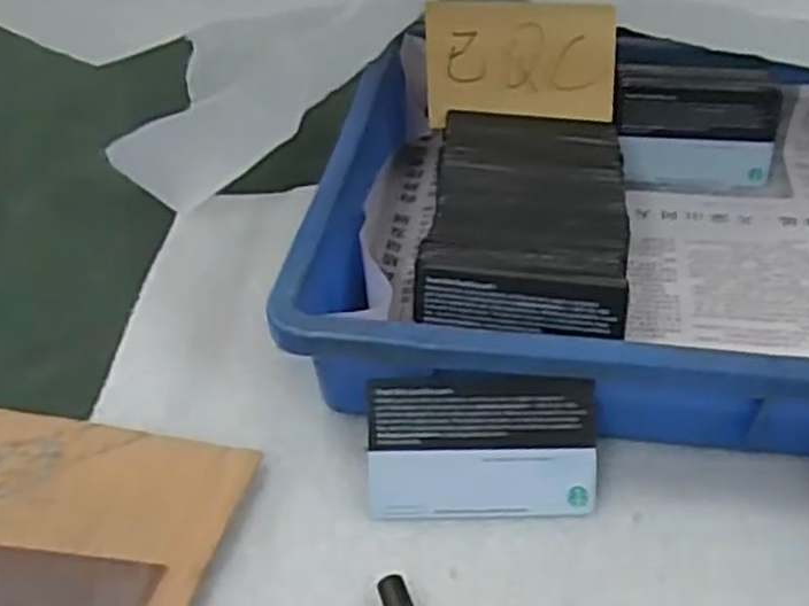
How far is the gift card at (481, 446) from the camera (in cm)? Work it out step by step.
Opposite edges: (368, 446), (597, 446)
Real span ~ 8.7 cm
Apparent span = 597 - 368 = 229 px
Focal length ~ 860 px
Depth = focal length * real span / apparent span = 860 * 8.7 / 229 = 32.7 cm
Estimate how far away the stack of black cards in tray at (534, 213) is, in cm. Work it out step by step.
Opposite edges: (521, 117), (521, 332)
Real span ~ 10.1 cm
Apparent span = 332 - 117 = 215 px
Depth = focal length * real span / apparent span = 860 * 10.1 / 215 = 40.4 cm
